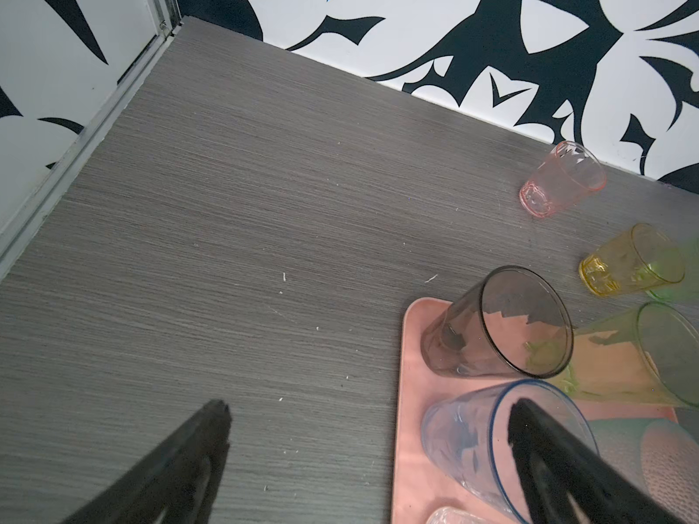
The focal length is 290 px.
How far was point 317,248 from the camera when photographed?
1.205 feet

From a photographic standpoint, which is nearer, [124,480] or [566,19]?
[124,480]

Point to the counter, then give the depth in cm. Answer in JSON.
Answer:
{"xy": [209, 226], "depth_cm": 35.0}

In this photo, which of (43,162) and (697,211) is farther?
(697,211)

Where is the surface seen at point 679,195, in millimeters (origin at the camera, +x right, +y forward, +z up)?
(725, 592, 135)

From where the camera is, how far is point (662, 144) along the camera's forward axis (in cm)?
55.8

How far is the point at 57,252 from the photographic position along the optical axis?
310mm

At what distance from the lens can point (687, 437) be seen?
0.240 metres

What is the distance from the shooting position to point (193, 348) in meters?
0.300

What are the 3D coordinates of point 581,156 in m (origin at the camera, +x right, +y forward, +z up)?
(0.365, 0.431, 0.155)

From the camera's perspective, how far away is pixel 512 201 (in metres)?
0.473

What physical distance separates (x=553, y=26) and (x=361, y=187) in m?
0.393

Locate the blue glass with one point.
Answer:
[454,436]

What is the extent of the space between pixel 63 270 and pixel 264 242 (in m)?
0.189

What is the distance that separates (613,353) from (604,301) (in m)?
0.230

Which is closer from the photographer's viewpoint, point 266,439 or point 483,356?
point 483,356

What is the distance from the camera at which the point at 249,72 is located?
45.8cm

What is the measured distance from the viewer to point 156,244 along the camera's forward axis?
0.331m
